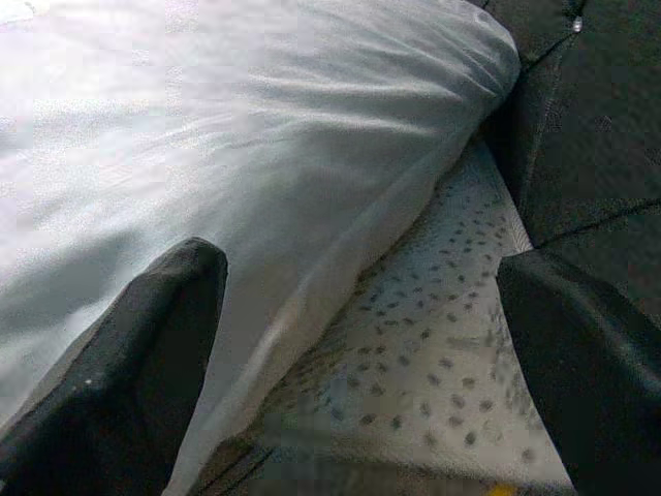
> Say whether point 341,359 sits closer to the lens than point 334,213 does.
Nope
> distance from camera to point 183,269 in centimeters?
8.0
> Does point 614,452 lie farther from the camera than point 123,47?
Nope
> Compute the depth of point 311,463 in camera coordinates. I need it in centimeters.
22.6
